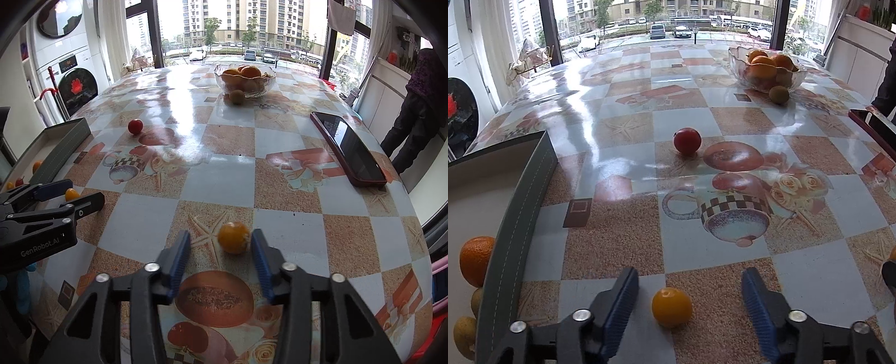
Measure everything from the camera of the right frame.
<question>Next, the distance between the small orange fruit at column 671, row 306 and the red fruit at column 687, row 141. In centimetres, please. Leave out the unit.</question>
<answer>13</answer>
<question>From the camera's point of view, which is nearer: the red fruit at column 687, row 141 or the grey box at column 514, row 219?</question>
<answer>grey box</answer>
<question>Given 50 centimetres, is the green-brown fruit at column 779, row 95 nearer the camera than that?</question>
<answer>Yes</answer>
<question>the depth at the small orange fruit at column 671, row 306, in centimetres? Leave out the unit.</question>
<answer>9</answer>
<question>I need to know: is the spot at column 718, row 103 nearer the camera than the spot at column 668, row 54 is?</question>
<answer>Yes</answer>
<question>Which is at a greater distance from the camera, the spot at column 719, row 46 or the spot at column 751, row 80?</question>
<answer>spot at column 719, row 46</answer>
